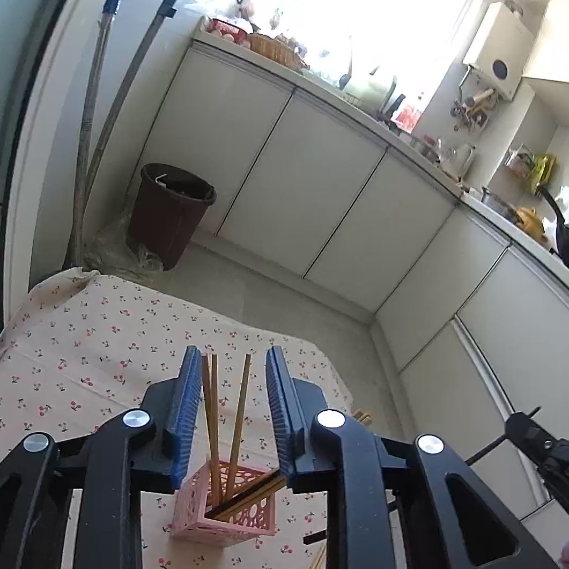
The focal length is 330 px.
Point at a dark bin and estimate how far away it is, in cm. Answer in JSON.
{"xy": [171, 202], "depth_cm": 93.8}
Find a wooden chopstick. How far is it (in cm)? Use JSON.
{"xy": [234, 468], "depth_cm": 28.7}
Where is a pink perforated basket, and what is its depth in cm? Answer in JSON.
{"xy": [255, 522], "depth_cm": 26.4}
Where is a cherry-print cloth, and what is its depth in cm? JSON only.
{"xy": [79, 355], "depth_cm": 41.5}
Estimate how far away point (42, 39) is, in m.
0.20
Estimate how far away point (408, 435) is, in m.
0.93
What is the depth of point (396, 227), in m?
1.21
